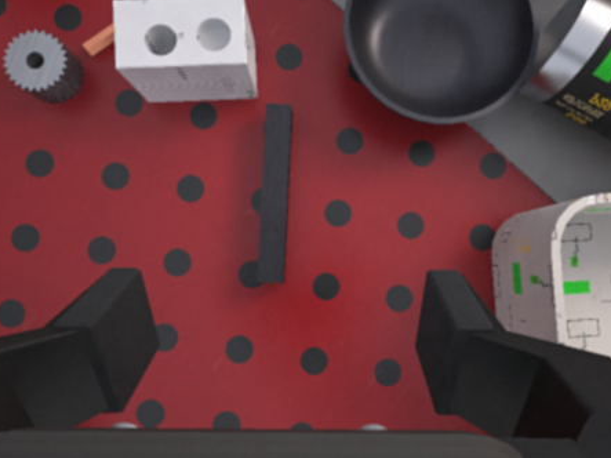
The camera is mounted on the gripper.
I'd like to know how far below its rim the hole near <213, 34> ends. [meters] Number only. 0.007
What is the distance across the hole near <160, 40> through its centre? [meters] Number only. 0.016
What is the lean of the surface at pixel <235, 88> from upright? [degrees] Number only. 0
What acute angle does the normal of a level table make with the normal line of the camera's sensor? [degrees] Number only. 6
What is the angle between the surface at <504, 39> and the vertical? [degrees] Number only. 45
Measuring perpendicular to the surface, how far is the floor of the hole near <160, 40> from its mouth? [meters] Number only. 0.017
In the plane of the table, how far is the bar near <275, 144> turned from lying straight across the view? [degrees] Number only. 87
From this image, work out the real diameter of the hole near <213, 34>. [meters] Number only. 0.017
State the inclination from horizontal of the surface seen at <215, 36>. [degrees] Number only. 0
